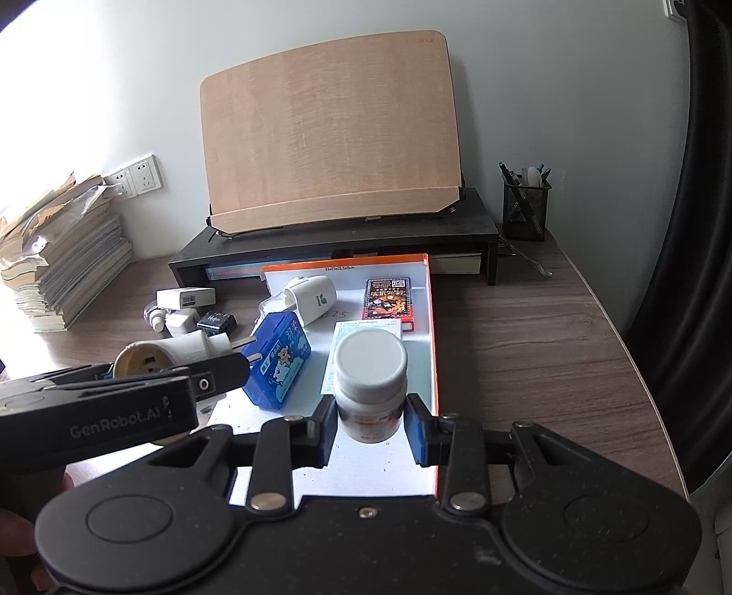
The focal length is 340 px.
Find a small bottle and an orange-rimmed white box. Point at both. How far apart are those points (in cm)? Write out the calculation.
Small bottle: at (369, 383), depth ≈ 11.2 cm
Orange-rimmed white box: at (359, 469), depth ≈ 25.8 cm
Offset across the image ≈ 10.0 cm
Depth offset = 25.8 - 11.2 = 14.6 cm
Distance = sqrt(offset across the image^2 + depth offset^2) = sqrt(10.0^2 + 14.6^2) = 17.7 cm
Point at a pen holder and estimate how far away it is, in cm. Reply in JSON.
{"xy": [524, 203], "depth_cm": 48.5}
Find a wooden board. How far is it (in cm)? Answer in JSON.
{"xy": [341, 129], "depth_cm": 41.8}
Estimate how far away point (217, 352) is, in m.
0.165
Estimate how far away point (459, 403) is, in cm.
29.8
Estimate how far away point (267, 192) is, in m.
0.469
